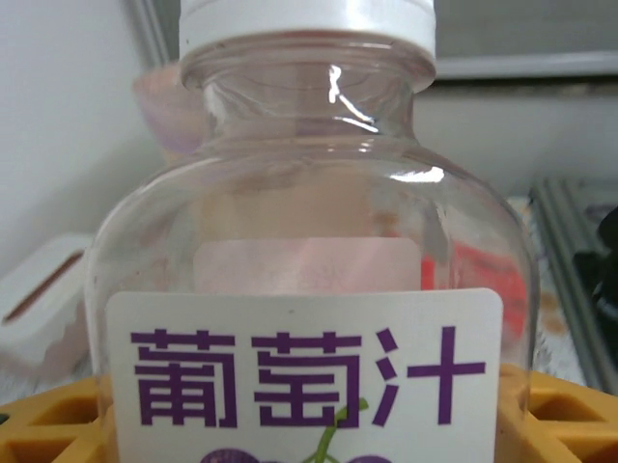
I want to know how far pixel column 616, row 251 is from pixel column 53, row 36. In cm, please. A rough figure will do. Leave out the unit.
82
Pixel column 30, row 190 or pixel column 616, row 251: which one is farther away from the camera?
pixel column 30, row 190
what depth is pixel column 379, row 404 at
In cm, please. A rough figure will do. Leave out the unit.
5
